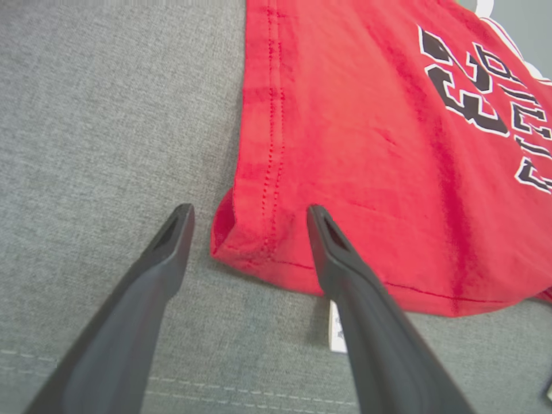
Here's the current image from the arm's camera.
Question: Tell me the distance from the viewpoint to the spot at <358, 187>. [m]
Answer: 0.143 metres

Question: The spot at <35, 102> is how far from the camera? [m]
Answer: 0.090 metres

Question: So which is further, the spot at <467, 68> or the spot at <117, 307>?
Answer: The spot at <467, 68>

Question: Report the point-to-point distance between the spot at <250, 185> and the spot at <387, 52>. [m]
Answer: 0.148 metres

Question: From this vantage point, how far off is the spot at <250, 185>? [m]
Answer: 0.100 metres

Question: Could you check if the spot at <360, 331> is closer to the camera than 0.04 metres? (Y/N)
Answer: N

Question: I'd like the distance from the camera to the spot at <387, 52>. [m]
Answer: 0.184 metres

